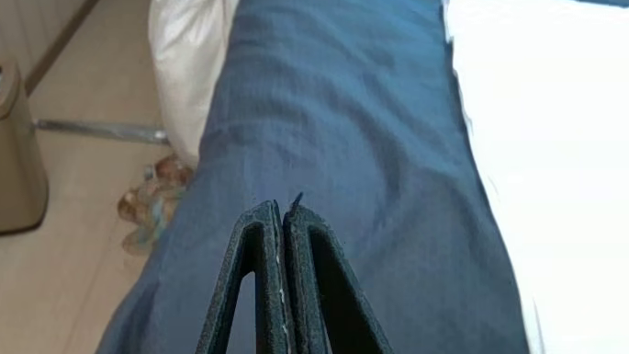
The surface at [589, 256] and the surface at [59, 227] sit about 133.5 centimetres from each other.
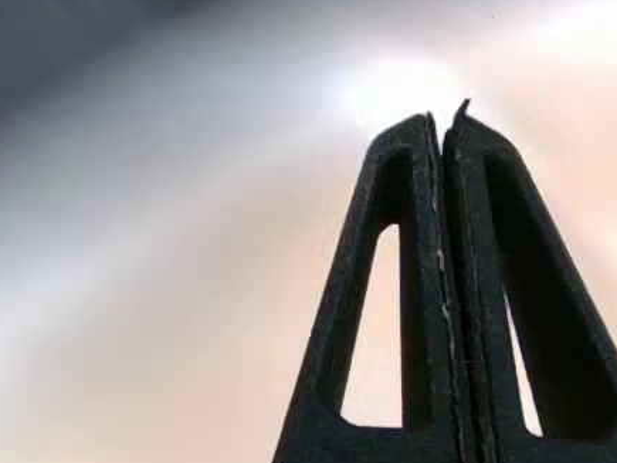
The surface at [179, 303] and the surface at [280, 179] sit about 2.6 centimetres from each other.
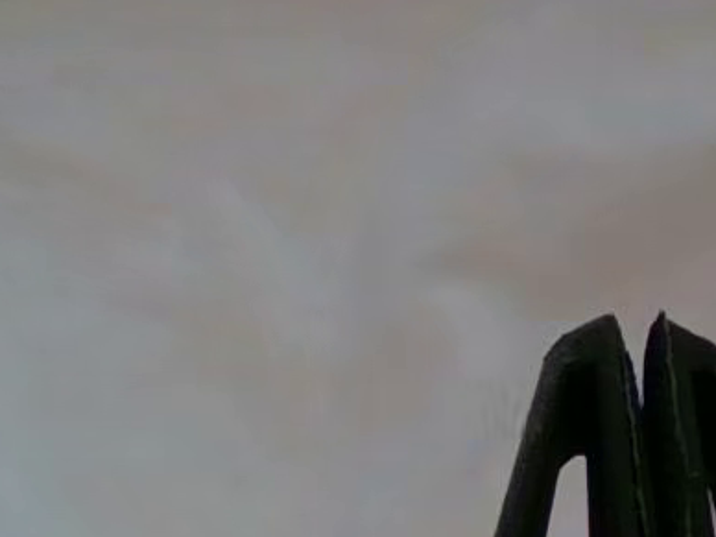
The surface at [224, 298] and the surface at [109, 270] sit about 2.2 centimetres from each other.
